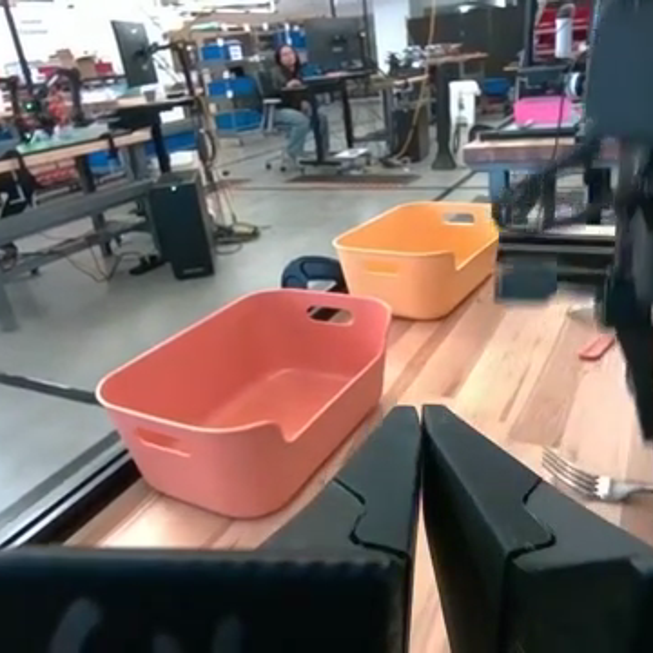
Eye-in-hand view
What move in the plane perpendicular to the gripper's axis makes the tool tip face the fork head-on in meters? Number only. Positive means right and down.
Answer:
0.129, 0.161
What forward distance along the approach axis separates the fingertips from the fork in meters? Number only.
Answer:
0.215
